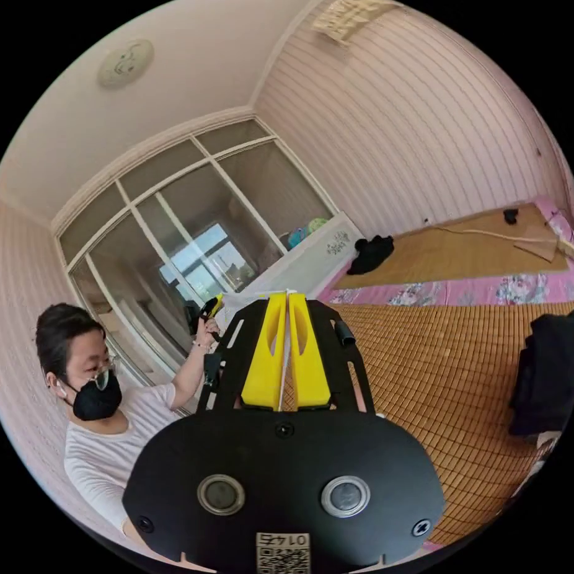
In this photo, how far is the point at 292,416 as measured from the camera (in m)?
0.046

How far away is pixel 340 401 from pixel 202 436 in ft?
0.162

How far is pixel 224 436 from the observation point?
0.039m

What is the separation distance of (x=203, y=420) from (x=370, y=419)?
0.179 ft

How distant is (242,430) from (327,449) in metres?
0.026

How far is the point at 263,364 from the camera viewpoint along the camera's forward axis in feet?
0.226

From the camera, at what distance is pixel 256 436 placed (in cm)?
4.0

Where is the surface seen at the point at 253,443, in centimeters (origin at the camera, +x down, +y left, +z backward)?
(4.6, 1.0, -3.8)

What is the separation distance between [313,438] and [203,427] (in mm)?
35

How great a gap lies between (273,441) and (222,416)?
0.70 inches

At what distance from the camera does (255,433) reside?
40 mm

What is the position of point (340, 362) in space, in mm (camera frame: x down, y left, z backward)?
(32, -23, -69)

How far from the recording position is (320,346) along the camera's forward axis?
76 millimetres

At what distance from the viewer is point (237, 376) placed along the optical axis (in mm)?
63

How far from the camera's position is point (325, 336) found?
8.1cm

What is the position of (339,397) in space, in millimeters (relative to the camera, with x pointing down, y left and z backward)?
(41, -20, -56)

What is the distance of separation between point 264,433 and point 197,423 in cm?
2.3

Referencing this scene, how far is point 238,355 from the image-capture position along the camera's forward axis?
72mm
